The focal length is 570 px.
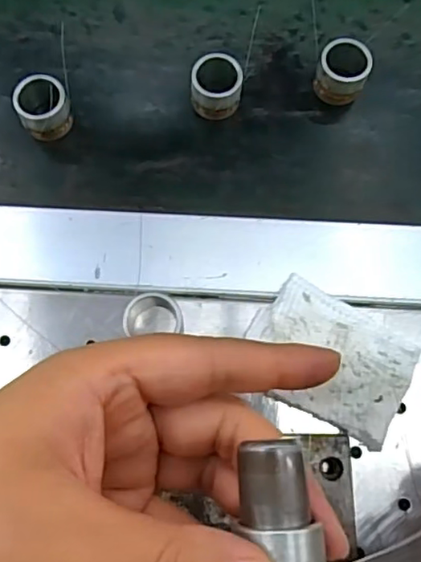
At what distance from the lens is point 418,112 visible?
302 millimetres

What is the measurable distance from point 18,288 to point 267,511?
16.6 centimetres

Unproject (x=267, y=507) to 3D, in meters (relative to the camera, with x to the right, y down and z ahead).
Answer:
(0.016, 0.061, 0.161)

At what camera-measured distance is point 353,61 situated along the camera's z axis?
0.282 metres

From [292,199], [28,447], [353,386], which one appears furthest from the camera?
[292,199]

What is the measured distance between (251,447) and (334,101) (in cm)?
20.4

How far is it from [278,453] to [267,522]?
18 mm

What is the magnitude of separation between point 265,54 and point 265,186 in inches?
3.08

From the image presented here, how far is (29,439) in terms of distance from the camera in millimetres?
158

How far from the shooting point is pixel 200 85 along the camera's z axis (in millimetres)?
279

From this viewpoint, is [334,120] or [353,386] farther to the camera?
[334,120]

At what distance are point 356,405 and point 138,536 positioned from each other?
133 millimetres

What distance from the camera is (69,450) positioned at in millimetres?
161

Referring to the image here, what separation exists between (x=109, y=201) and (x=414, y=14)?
198 millimetres

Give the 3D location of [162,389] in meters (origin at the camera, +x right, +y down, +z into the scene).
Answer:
(-0.015, 0.033, 0.177)

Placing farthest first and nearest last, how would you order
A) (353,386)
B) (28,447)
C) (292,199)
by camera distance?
(292,199) > (353,386) > (28,447)

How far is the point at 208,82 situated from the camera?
27.9 cm

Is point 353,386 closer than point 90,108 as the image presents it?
Yes

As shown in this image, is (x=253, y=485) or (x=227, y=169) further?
(x=227, y=169)

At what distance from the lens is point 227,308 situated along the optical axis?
267 mm

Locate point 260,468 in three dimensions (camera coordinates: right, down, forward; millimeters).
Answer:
(14, 52, 163)

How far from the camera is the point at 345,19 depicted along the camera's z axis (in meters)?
0.314

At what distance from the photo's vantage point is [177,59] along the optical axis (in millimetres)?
305
